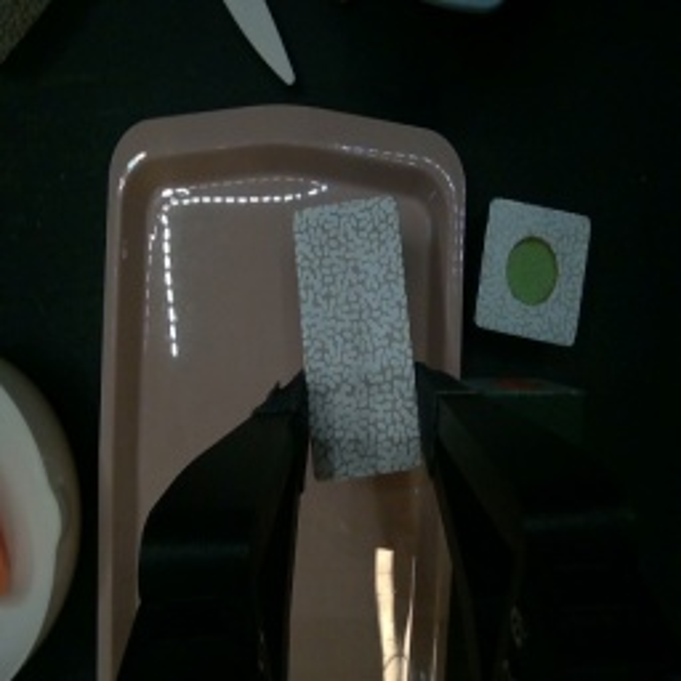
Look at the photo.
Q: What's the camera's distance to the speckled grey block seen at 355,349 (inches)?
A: I'd say 5.2in.
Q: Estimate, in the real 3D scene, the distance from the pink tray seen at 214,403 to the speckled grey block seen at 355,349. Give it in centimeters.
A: Somewhere around 8.6cm.
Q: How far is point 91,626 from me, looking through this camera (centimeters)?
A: I'd estimate 20.0cm.
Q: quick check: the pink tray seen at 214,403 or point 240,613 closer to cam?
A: Point 240,613, I think.
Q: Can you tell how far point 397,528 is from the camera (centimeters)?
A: The depth is 18.2cm.
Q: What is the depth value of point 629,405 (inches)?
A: Roughly 6.8in from the viewpoint.
